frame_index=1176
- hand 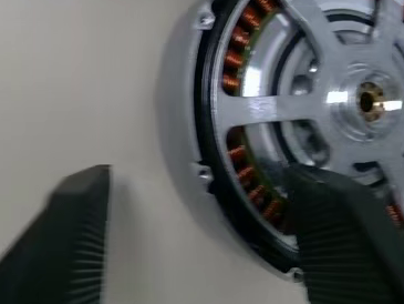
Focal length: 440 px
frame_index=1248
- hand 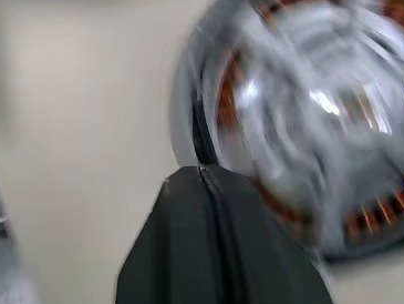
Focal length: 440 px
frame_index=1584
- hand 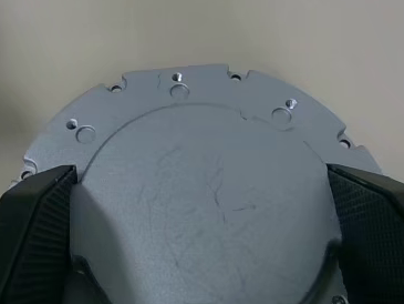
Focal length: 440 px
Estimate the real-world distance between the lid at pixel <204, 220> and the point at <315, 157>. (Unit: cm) 2.9 centimetres
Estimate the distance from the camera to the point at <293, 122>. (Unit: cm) 10.7 centimetres
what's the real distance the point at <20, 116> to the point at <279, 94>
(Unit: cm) 8.2 centimetres
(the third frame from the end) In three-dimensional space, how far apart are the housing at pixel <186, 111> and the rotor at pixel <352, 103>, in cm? 4.0 centimetres
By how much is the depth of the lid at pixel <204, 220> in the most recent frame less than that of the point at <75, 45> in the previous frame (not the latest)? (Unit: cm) 6.5 centimetres
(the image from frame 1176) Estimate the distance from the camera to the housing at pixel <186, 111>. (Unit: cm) 10.3 centimetres
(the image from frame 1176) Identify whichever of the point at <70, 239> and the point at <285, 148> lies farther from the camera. the point at <285, 148>
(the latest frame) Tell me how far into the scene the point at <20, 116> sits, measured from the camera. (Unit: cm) 13.7 centimetres
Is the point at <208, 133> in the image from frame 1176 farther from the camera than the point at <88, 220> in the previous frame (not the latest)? no
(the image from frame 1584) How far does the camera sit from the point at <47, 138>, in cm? 10.1 centimetres
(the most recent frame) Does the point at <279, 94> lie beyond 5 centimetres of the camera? yes
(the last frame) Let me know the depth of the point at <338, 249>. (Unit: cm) 9.2 centimetres
